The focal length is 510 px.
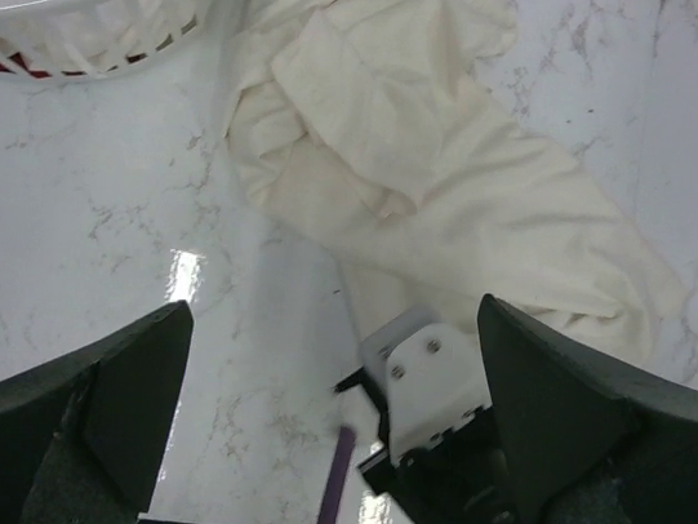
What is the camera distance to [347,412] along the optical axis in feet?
1.275

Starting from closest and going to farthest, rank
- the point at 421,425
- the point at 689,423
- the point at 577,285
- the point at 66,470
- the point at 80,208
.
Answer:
the point at 689,423
the point at 66,470
the point at 421,425
the point at 80,208
the point at 577,285

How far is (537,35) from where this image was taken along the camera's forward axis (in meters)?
0.420

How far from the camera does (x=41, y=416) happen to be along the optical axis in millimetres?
75

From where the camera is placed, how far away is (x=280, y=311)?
381 mm

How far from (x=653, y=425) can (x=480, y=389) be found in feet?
0.562

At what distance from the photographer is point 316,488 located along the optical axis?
0.384 m

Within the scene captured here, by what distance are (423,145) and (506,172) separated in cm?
7.3

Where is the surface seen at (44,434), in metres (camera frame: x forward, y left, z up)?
(0.076, 0.046, -0.026)

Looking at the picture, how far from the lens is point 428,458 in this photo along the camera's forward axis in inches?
10.17

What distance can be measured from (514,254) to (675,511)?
36.2 centimetres

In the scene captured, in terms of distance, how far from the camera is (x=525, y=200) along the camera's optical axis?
0.416 meters

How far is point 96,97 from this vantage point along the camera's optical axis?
1.178 ft

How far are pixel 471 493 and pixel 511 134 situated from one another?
283 mm

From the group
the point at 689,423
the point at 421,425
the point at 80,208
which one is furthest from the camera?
the point at 80,208

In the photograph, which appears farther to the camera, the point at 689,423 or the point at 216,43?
the point at 216,43

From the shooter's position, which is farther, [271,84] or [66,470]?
[271,84]

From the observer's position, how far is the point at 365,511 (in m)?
0.390

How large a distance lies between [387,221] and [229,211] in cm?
12.1

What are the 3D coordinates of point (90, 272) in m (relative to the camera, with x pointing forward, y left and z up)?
(0.357, 0.185, -0.008)

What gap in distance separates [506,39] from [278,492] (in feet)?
1.315

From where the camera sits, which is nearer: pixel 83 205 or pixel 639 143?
pixel 83 205

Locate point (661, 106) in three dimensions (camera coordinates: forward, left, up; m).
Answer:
(0.439, -0.272, 0.136)
